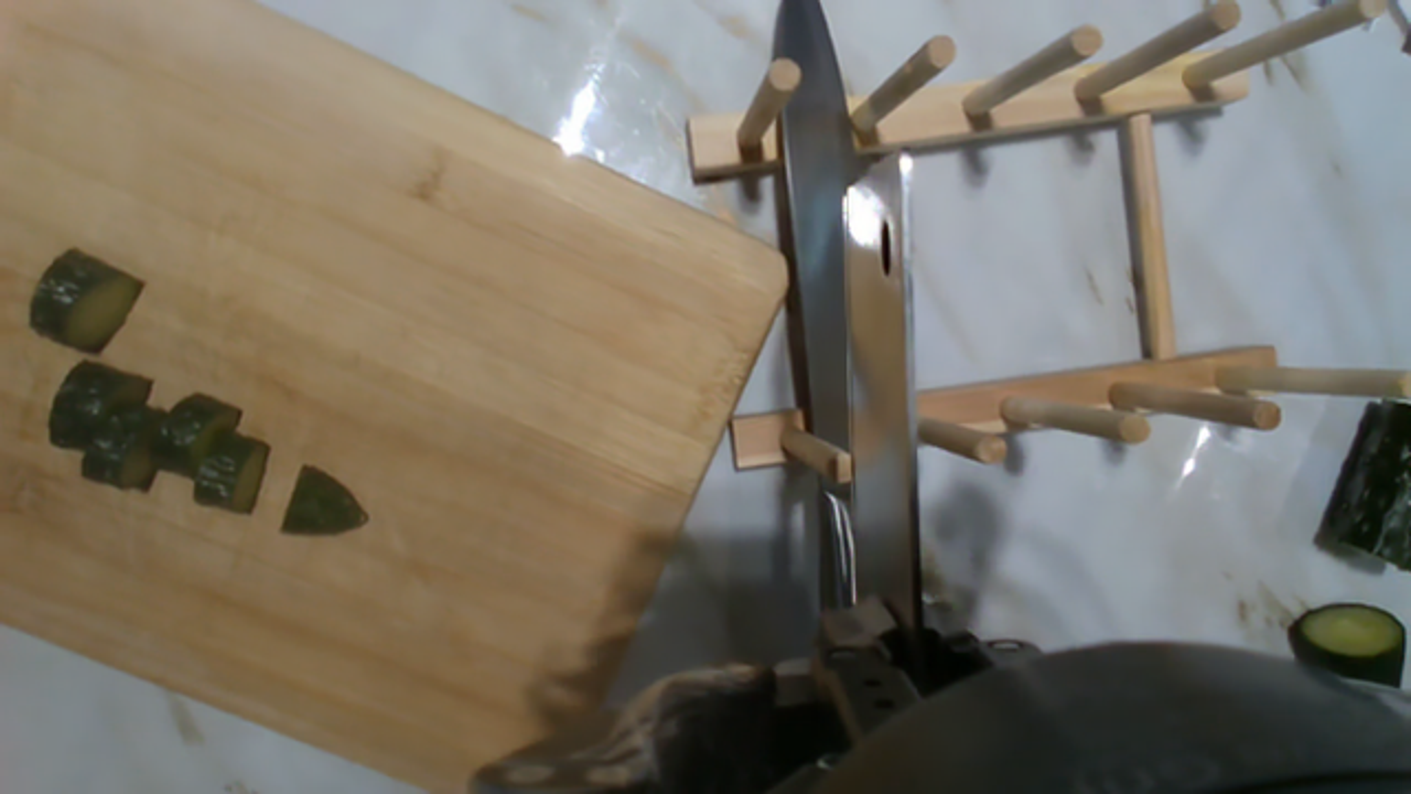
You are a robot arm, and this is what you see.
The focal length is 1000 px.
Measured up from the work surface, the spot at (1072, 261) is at 0.000 m.
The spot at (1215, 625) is 0.000 m above the work surface.
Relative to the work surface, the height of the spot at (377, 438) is 0.016 m.
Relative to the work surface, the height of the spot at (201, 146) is 0.017 m.
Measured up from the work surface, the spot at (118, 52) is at 0.017 m.
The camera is 0.383 m above the work surface.
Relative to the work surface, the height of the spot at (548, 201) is 0.017 m.
